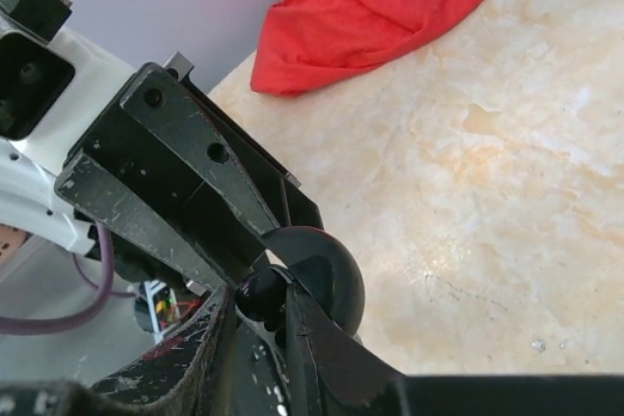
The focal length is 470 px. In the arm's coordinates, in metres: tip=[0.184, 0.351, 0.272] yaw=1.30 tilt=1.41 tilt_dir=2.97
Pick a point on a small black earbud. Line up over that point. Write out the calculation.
Small black earbud: pixel (267, 283)
Where the gripper would land: (264, 293)
Offset right in the picture ≈ 0.005 m
Offset up in the picture ≈ 0.000 m
Picture right, in the arm's axes = (cos(yaw), sin(yaw)) = (cos(1.30), sin(1.30)) = (0.267, 0.964)
Picture up, in the arm's axes = (-sin(yaw), cos(yaw)) = (-0.964, 0.267)
Move = offset right × picture right + offset up × picture up = 0.005 × (0.267, 0.964) + 0.000 × (-0.964, 0.267) = (0.001, 0.005) m
Target = tip + move = (0.184, 0.351) + (0.001, 0.005) = (0.185, 0.356) m
Distance to move = √(0.001² + 0.005²) = 0.005 m
Lined up to begin with (within 0.02 m)? 0.005 < 0.02, so yes
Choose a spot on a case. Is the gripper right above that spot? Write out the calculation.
Case: pixel (330, 274)
Where the gripper would land: (264, 293)
Offset right in the picture ≈ 0.025 m
Offset up in the picture ≈ 0.000 m
Picture right, in the arm's axes = (cos(yaw), sin(yaw)) = (cos(1.30), sin(1.30)) = (0.267, 0.964)
Picture up, in the arm's axes = (-sin(yaw), cos(yaw)) = (-0.964, 0.267)
Move = offset right × picture right + offset up × picture up = 0.025 × (0.267, 0.964) + 0.000 × (-0.964, 0.267) = (0.007, 0.024) m
Target = tip + move = (0.184, 0.351) + (0.007, 0.024) = (0.191, 0.375) m
Distance to move = √(0.007² + 0.024²) = 0.025 m
Lined up (within 0.02 m)? 0.025 ≥ 0.02, so no
